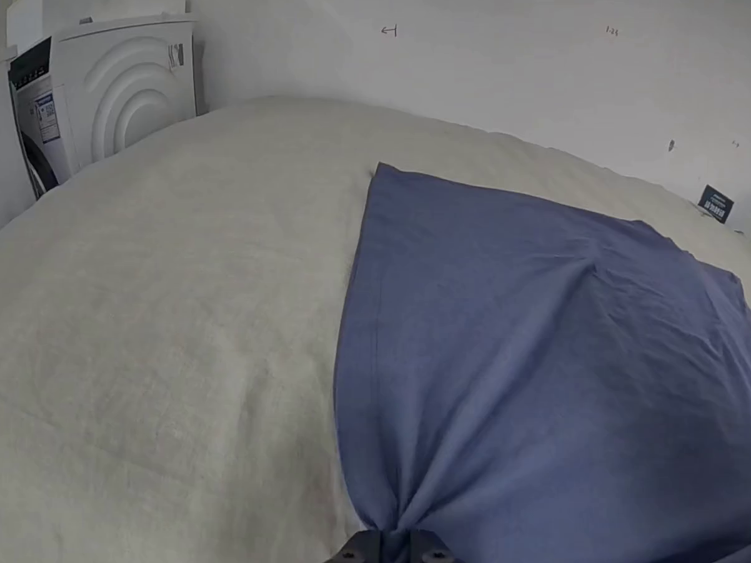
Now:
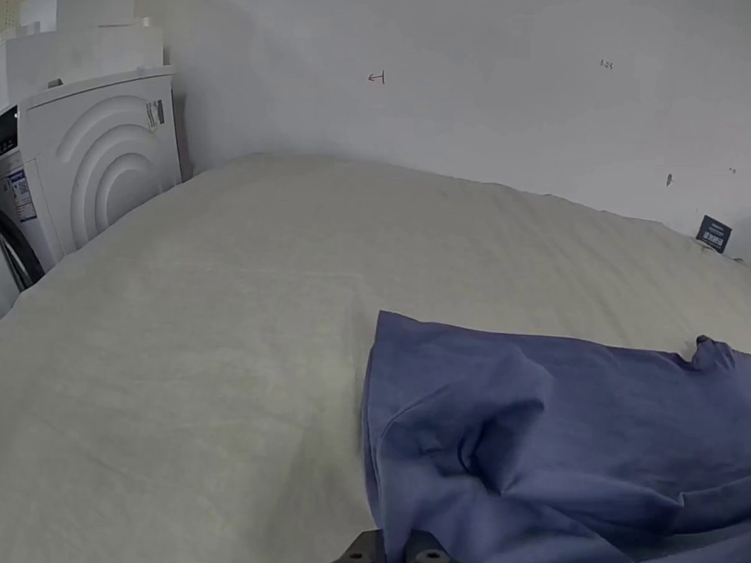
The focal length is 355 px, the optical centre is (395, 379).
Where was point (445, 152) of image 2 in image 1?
[452, 95]
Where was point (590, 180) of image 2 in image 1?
[596, 135]
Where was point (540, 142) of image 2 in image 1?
[548, 93]
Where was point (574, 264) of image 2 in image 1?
[584, 181]
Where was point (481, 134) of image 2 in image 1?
[490, 79]
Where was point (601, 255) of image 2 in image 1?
[610, 184]
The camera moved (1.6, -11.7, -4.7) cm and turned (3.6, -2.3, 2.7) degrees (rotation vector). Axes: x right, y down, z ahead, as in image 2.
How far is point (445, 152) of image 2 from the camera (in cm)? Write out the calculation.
In image 1: (452, 95)
Lens distortion: too large to triangulate
Depth ≈ 90.3 cm
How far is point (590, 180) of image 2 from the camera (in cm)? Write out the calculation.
In image 1: (596, 135)
Lens distortion: too large to triangulate
Depth ≈ 89.3 cm
